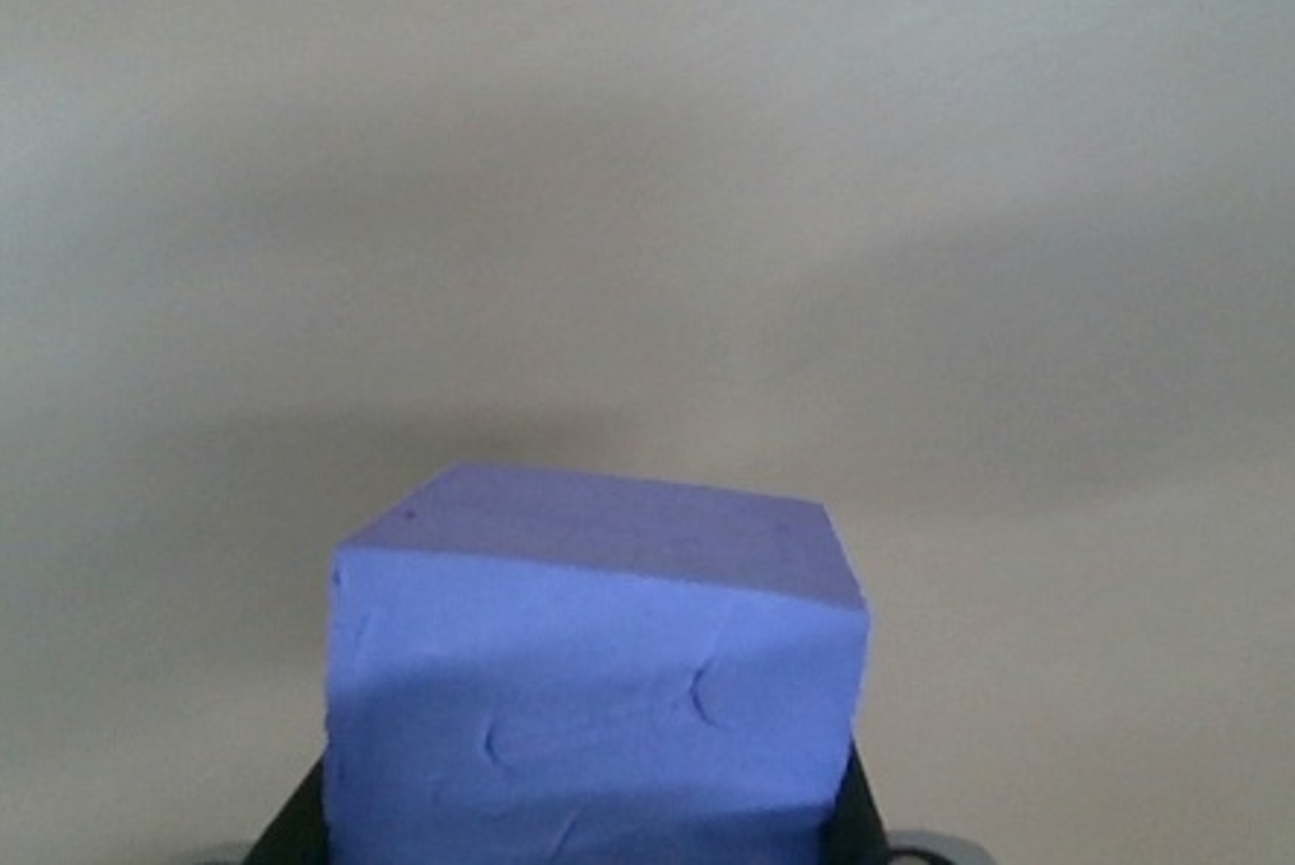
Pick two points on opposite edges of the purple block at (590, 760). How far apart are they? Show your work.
Real span ~ 5.6 cm
Edge pixels: (327, 760), (845, 760)
Span in the image = 845 - 327 = 518 px
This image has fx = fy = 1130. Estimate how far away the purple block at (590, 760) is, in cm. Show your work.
Depth = focal length * real span / span in the image = 1130 * 5.6 / 518 = 12.2 cm
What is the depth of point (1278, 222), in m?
0.273
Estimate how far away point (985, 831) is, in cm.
31.5
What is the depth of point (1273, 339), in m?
0.280
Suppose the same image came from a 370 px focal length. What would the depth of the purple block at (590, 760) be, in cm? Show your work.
Depth = focal length * real span / span in the image = 370 * 5.6 / 518 = 4.0 cm
